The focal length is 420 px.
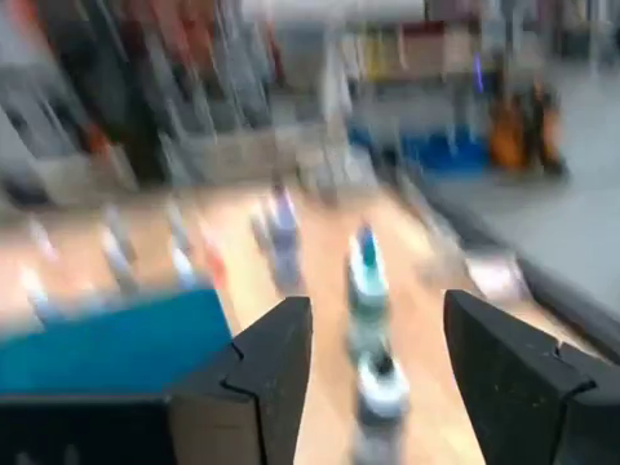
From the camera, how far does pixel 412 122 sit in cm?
321.5

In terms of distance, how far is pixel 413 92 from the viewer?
353.0 centimetres

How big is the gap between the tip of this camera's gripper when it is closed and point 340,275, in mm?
385

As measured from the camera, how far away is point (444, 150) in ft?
8.489

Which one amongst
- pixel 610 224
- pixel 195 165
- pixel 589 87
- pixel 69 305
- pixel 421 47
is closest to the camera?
pixel 69 305

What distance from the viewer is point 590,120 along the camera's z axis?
11.399 ft

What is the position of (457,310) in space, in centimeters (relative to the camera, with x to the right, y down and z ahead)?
(3.4, 1.8, 9.4)

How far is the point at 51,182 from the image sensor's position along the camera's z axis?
671 mm

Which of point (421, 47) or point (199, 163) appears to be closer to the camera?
point (199, 163)

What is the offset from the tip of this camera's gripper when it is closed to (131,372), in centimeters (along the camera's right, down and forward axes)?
(-17.7, 10.7, 27.6)

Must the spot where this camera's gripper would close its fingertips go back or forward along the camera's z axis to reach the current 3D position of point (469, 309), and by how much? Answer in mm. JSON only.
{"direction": "back", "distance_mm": 19}

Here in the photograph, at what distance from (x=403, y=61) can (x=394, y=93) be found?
1203 millimetres

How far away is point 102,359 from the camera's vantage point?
375mm

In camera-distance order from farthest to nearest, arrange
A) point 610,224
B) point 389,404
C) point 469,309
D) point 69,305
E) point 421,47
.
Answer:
1. point 421,47
2. point 610,224
3. point 69,305
4. point 389,404
5. point 469,309

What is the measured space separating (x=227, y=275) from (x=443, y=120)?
9.652ft

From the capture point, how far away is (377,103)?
11.538ft

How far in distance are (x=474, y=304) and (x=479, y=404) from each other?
0.021 m

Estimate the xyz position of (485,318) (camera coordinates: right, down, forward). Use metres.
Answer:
(0.036, 0.018, 0.084)

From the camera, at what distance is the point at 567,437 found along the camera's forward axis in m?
0.057

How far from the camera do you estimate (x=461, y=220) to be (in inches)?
21.75

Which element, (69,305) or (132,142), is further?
(132,142)

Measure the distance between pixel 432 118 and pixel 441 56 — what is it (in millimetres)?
892

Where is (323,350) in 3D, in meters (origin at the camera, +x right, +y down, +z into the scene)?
(0.013, 0.111, 0.393)

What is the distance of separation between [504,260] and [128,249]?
0.458m

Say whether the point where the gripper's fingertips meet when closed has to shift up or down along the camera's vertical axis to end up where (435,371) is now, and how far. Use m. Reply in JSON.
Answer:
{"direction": "down", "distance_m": 0.105}

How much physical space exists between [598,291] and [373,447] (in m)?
1.878
